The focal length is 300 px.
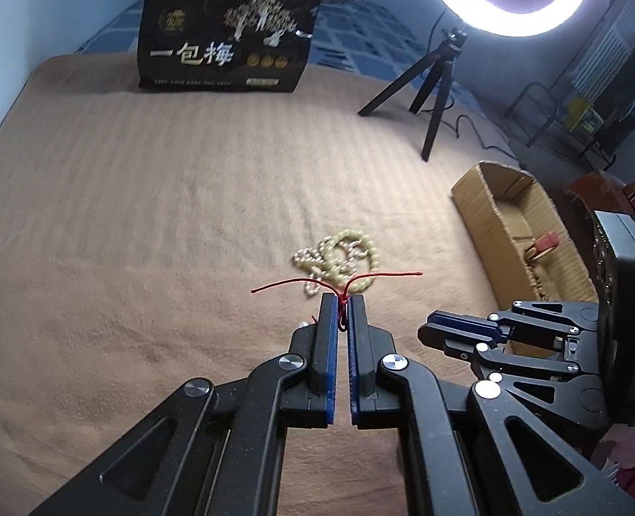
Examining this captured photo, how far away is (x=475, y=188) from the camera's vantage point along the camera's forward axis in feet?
1.073

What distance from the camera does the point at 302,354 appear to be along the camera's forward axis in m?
0.088

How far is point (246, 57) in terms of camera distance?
324mm

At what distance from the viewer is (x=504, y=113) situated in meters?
1.635

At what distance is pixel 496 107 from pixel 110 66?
219.6 centimetres

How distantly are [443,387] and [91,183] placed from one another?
0.327 m

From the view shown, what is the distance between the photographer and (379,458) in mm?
199

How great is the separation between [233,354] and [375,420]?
16.5 cm

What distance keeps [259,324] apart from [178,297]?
0.068m

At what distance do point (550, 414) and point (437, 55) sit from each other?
42.9 centimetres

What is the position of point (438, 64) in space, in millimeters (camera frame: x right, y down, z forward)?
(178, -287, 352)

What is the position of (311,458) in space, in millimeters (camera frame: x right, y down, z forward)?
(-7, 151, 189)

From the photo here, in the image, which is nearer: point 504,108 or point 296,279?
point 296,279

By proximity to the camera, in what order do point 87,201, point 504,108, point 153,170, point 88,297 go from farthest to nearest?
point 504,108 > point 153,170 > point 87,201 > point 88,297

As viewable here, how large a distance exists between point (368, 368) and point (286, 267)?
0.612ft

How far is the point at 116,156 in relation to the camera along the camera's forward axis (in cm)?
25.7

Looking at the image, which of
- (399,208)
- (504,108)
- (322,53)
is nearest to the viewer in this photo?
(399,208)

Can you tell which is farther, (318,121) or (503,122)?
(503,122)

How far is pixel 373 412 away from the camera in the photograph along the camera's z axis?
0.230ft

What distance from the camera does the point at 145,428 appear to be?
0.054 metres

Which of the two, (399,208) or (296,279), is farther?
(399,208)

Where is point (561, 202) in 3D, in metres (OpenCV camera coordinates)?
(1.364, -0.273, 1.257)

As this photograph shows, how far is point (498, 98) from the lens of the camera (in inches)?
67.27
